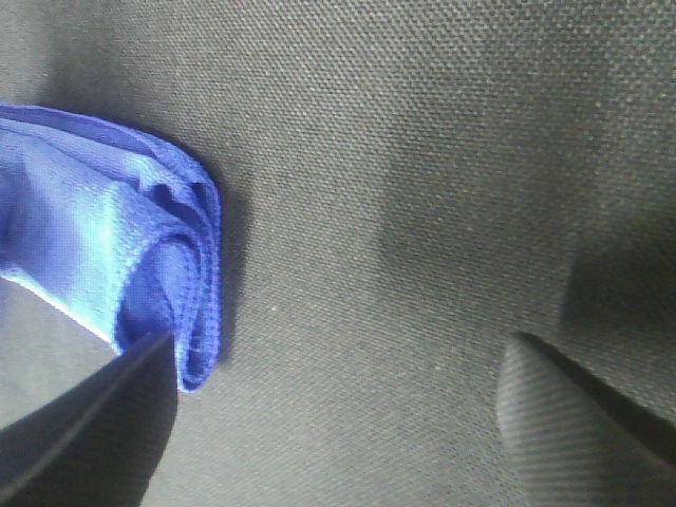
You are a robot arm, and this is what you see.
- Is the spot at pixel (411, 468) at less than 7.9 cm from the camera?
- No
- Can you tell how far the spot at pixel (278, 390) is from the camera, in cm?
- Roughly 19.3 cm.
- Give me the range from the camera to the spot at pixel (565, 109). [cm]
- 12.1 cm.
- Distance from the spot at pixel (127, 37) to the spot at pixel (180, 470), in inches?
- Just about 7.2 in.
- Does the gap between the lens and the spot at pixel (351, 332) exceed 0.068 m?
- Yes
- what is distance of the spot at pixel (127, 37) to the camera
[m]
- Looks like 0.190 m.
